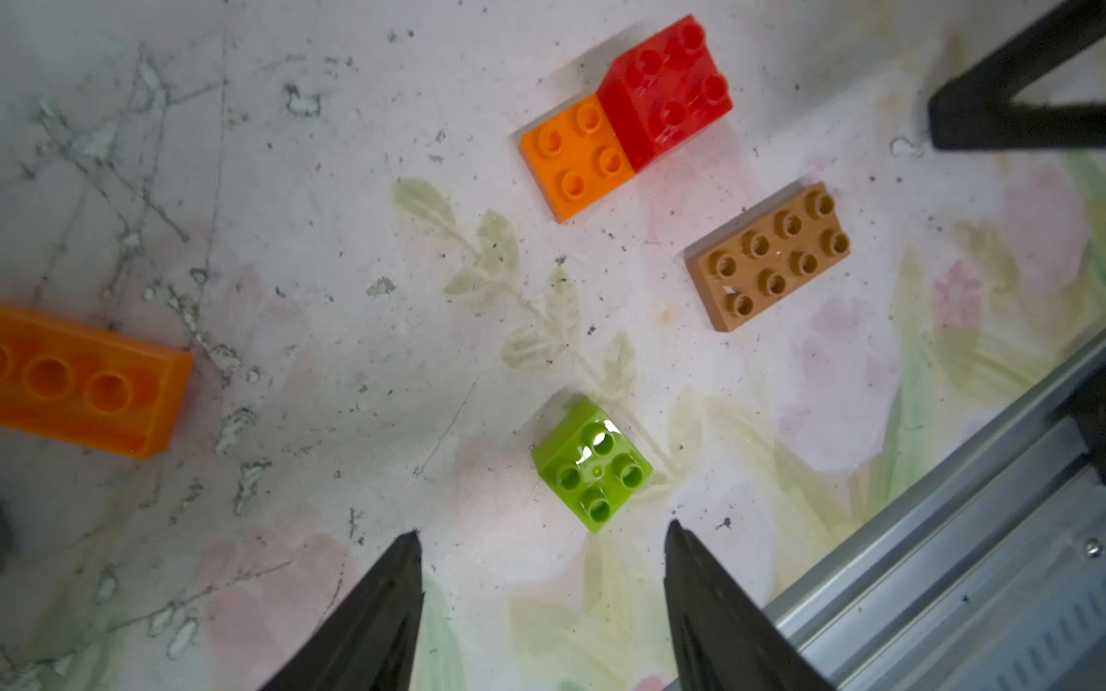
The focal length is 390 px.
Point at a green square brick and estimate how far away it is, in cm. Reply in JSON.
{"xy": [593, 463], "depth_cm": 13.7}
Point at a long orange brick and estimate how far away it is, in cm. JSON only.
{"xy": [90, 383], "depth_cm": 11.8}
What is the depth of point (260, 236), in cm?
13.5
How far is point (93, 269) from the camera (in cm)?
12.8
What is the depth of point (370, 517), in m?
0.147
